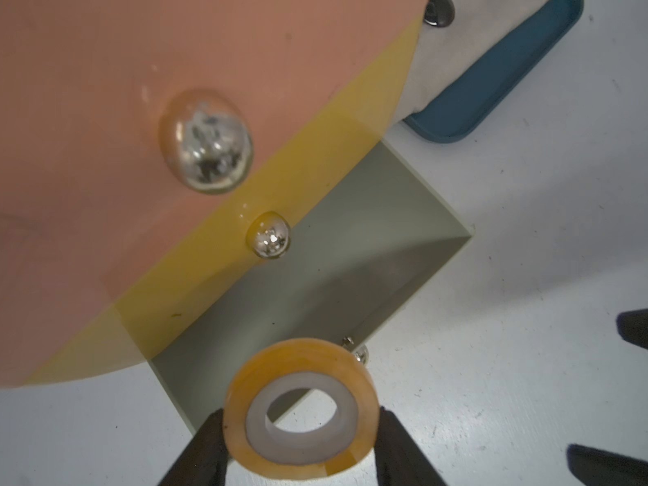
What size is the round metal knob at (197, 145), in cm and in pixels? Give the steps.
Real size ≈ 1.9 cm
Endpoints: (166, 161), (244, 123)
Size in the image = √((244 − 166)² + (161 − 123)²) = 87 px
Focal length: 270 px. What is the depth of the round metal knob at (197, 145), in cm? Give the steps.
Distance from the camera = focal length × real size ÷ size in the image = 270 × 1.9 ÷ 87 = 5.9 cm
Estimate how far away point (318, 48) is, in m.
0.076
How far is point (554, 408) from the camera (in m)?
0.243
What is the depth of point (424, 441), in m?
0.247
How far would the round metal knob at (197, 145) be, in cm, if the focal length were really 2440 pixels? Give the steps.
Distance from the camera = focal length × real size ÷ size in the image = 2440 × 1.9 ÷ 87 = 53.3 cm
